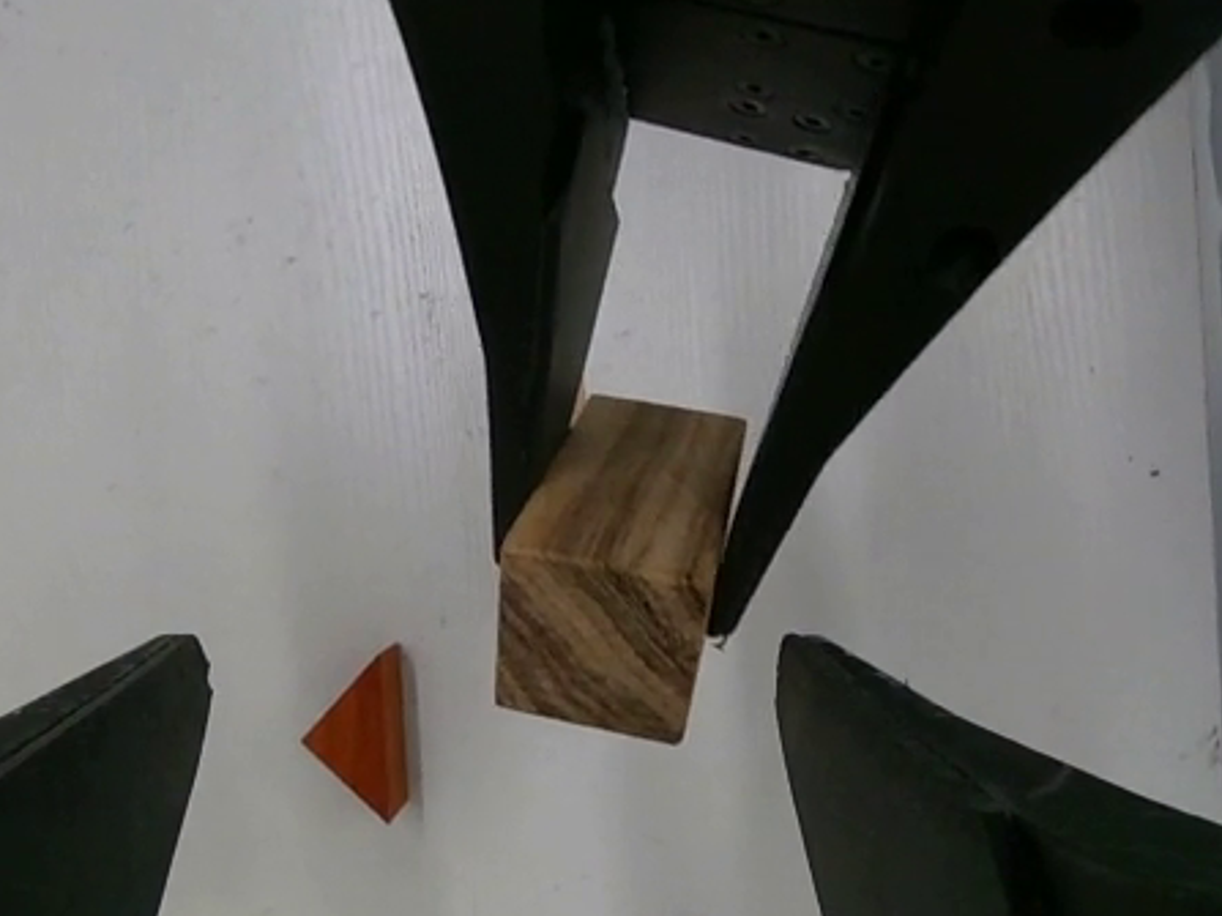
Which way, left or right in the camera's view, would the dark-grained wood block at (x=616, y=542) move if kicked on the side turned away from the triangle?
(A) left
(B) right
(A) left
Once the picture is given a quarter turn to the left, is the triangle positioned lower or higher than the dark-grained wood block at (x=616, y=542)?
(A) higher
(B) lower
(B) lower
With two side-by-side cameras at this spot, which would have the bigger pixel offset between views: the triangle or the dark-grained wood block at (x=616, y=542)?
(A) the dark-grained wood block
(B) the triangle
(A) the dark-grained wood block
